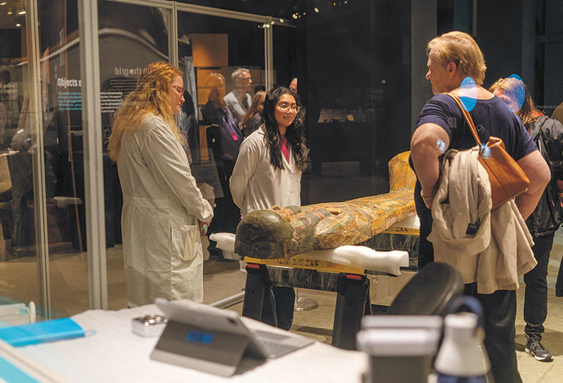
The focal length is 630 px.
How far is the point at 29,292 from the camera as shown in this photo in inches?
141

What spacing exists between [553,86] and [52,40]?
222cm

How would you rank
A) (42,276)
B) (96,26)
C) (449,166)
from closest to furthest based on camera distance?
(449,166) < (96,26) < (42,276)

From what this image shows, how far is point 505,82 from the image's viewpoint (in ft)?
7.53

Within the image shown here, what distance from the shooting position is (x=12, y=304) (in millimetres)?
3299

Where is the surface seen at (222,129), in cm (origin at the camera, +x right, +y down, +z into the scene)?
(-38, -40, 411)

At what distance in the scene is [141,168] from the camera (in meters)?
2.71

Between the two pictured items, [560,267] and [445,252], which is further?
[560,267]

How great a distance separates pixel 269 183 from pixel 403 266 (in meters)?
1.24

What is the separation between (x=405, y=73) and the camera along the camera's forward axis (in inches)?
104

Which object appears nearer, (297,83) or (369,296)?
(369,296)

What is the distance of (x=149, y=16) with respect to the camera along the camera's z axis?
138 inches

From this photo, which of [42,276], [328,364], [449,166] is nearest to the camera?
[328,364]

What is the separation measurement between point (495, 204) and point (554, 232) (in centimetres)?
84

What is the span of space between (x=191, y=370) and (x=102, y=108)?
1470mm

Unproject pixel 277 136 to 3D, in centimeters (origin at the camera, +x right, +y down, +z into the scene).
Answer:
(-2, -32, 370)

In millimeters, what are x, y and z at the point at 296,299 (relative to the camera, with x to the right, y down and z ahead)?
(87, 623, 3637)

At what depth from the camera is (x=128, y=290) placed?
276cm

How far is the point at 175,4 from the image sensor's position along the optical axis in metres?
3.70

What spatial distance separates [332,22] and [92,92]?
125cm

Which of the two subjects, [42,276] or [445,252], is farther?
[42,276]

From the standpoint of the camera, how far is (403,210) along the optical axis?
3215mm

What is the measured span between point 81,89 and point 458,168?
1567mm
